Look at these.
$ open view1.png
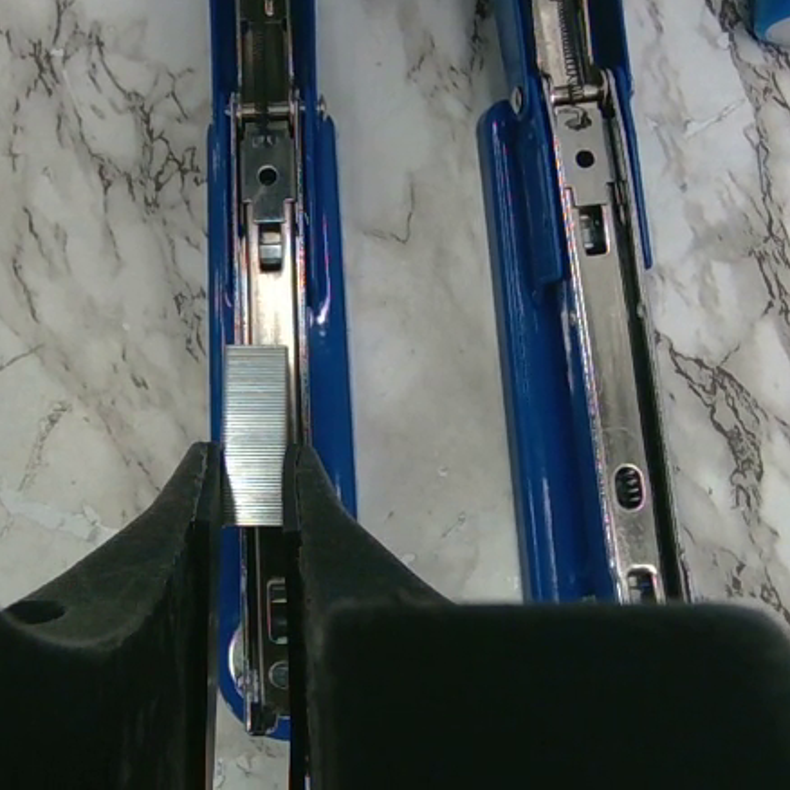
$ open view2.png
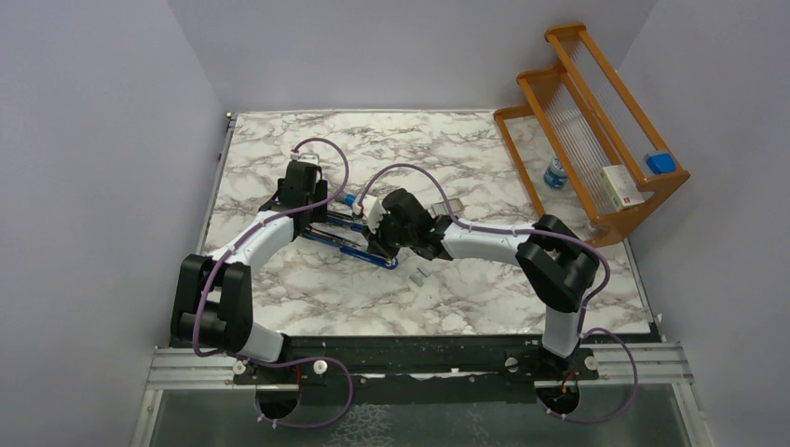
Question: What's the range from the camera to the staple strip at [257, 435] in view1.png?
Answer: Approximately 0.148 m.

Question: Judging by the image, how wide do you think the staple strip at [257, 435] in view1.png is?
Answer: Approximately 0.012 m.

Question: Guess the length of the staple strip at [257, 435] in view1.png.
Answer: Approximately 0.034 m.

